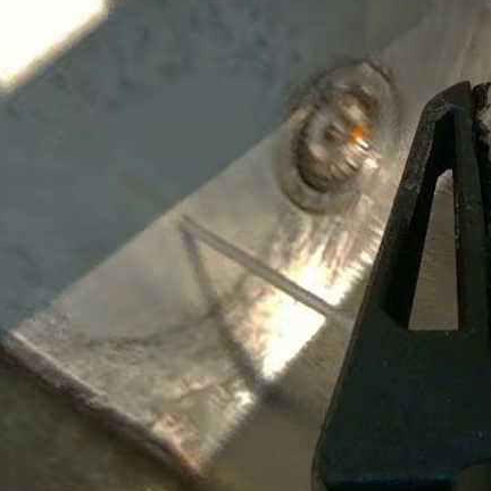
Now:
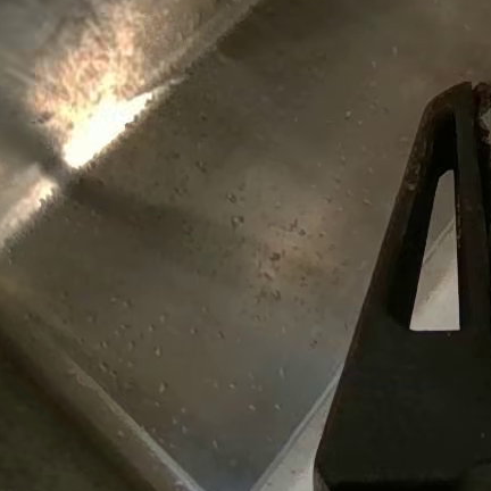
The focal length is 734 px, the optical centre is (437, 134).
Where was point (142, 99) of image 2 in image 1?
[320, 316]
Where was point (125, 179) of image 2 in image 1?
[303, 383]
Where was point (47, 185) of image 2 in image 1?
[248, 395]
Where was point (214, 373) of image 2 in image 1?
out of view
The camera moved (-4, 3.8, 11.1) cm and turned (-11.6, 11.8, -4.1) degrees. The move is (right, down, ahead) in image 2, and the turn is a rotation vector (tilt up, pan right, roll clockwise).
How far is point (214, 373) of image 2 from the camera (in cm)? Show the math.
Match in image 1: out of view, so can't triangulate
Estimated depth ≈ 36.5 cm
